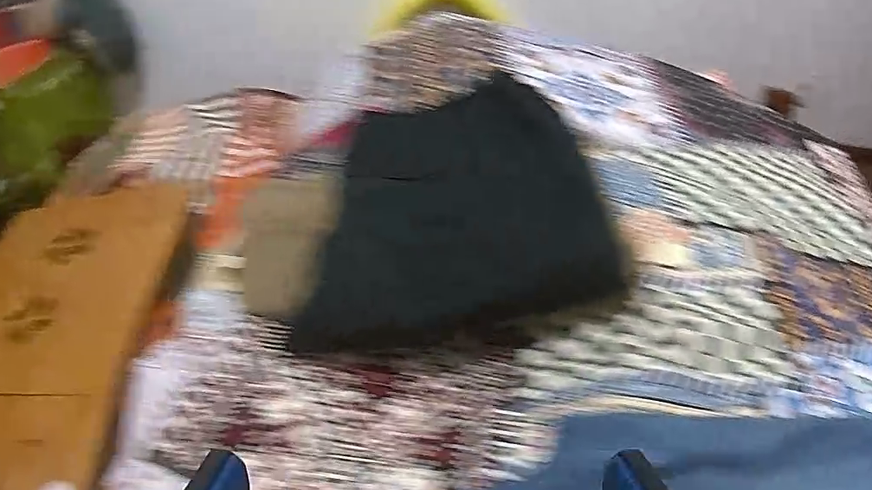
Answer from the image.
In terms of distance to the camera, between the cardboard box and the green bag the larger belongs to the green bag.
The camera is separated from the patchwork bedspread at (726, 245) by 0.377 m.
Width-wise, the folded dark garment comes in at 0.207 m.
